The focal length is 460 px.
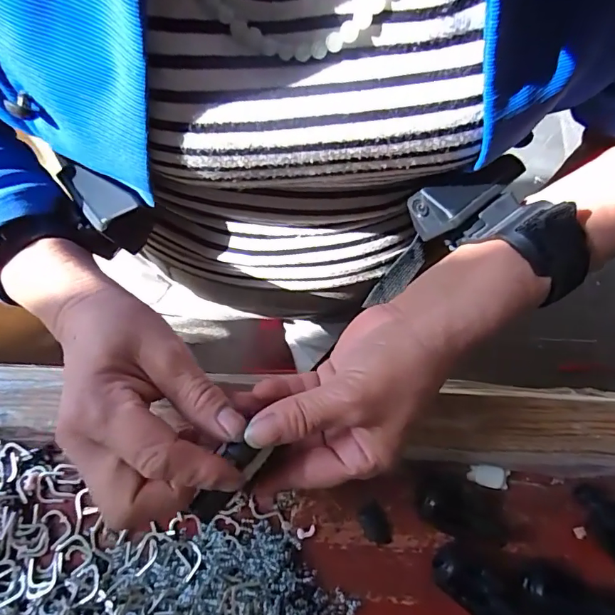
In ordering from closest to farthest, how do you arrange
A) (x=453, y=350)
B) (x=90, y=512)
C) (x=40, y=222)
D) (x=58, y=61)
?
(x=58, y=61)
(x=453, y=350)
(x=40, y=222)
(x=90, y=512)

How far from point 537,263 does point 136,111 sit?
198 millimetres

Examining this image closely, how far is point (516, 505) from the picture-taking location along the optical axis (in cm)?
28.6

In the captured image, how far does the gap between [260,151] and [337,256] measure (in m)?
0.13

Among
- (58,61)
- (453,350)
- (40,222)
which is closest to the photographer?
(58,61)

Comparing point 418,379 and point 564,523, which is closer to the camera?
point 418,379

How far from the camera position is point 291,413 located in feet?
0.68

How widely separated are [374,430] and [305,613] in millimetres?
126

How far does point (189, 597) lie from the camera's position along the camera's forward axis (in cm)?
25.1

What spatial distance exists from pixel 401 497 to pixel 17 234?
0.26m

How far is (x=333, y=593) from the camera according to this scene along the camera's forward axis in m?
0.27

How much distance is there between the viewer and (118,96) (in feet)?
0.60

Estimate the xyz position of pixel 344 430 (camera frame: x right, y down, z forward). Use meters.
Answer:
(0.018, 0.060, 0.226)

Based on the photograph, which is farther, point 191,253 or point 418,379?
point 191,253

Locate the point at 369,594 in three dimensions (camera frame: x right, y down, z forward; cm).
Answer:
(3.6, 16.8, 27.1)

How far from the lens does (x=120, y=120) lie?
193 mm

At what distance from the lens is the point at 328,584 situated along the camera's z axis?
270mm

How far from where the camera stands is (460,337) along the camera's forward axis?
0.709 feet

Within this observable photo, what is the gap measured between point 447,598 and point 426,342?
6.47 inches

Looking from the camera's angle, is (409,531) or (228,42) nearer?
(228,42)

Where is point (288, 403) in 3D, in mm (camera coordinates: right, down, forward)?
(-9, 43, 210)

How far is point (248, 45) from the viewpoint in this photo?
0.19 metres

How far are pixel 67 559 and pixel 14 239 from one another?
7.20 inches
